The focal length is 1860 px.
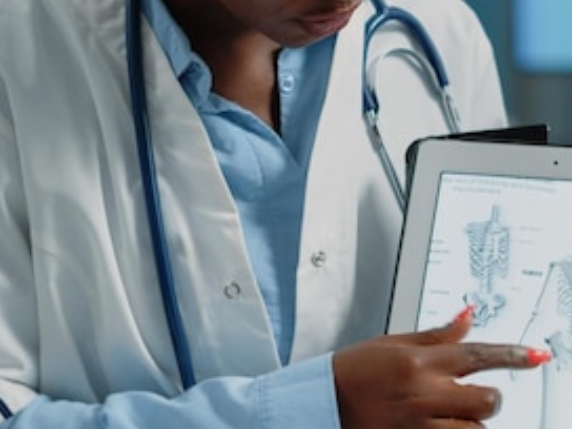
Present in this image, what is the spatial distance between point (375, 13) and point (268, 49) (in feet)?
0.36

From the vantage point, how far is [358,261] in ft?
5.02

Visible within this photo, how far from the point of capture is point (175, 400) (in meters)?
1.39

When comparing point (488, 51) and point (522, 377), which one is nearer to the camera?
point (522, 377)

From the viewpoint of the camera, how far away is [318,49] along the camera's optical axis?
158 centimetres

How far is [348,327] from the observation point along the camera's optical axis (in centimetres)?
153

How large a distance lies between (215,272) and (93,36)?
0.21 m

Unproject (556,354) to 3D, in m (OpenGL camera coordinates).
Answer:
(0.20, -0.10, -1.37)

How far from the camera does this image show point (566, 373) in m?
1.37

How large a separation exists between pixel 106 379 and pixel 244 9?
12.1 inches

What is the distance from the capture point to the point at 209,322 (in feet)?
4.74

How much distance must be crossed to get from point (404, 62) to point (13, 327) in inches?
17.1

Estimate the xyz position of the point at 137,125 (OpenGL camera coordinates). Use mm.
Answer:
(-115, 69, -1447)

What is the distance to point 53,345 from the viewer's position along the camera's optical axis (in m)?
1.43

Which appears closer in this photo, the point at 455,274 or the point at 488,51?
the point at 455,274

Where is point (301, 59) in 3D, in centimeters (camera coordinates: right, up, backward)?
(1, 13, -157)

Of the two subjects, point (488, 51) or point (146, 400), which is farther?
point (488, 51)

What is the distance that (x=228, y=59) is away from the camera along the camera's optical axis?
5.00 ft

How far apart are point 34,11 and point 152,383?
0.31m

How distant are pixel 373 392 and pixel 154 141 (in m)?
0.28

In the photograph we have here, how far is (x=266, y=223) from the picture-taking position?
1496mm
